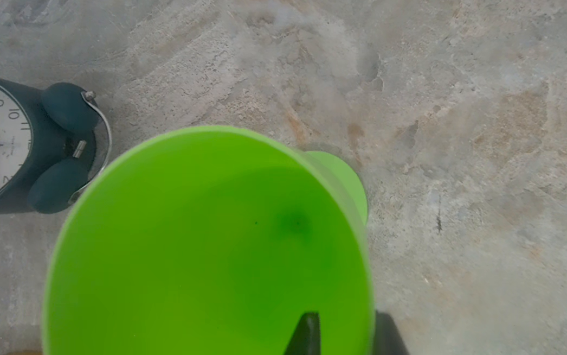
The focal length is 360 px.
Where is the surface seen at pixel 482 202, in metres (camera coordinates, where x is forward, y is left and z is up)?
(0.228, -0.133, -0.016)

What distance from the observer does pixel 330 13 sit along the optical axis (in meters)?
0.256

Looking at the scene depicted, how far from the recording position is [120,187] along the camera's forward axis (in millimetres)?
109

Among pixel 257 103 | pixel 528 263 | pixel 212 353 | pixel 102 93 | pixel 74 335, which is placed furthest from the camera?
pixel 102 93

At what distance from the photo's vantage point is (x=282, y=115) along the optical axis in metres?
0.266

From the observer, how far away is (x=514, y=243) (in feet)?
0.732

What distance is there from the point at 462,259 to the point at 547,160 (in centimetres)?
8.4

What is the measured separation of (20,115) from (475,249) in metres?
0.304

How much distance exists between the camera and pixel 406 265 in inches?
9.55

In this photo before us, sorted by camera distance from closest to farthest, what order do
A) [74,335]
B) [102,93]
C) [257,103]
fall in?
[74,335] < [257,103] < [102,93]

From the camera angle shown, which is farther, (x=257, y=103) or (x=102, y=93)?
(x=102, y=93)

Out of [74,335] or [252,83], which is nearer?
[74,335]

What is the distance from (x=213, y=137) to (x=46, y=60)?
289mm

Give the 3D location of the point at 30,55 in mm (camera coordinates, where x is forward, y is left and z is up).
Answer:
(324, 201, 96)

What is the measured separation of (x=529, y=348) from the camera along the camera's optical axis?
0.222m

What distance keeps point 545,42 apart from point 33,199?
0.349m

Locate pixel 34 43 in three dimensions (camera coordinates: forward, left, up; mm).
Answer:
(324, 198, 105)

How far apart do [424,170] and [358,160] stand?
1.81 inches

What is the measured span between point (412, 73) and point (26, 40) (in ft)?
1.020

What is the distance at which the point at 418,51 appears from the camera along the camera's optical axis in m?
0.239

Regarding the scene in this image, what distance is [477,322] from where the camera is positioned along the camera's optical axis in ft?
0.755

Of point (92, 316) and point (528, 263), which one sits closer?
point (92, 316)

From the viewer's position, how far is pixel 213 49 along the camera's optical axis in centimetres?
28.1
